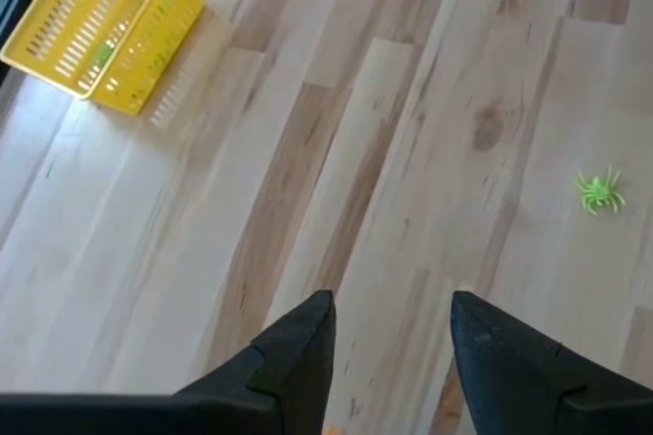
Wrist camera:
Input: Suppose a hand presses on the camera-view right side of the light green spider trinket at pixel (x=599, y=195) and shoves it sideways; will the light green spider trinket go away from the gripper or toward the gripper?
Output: toward the gripper
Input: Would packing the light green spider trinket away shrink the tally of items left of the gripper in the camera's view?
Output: no
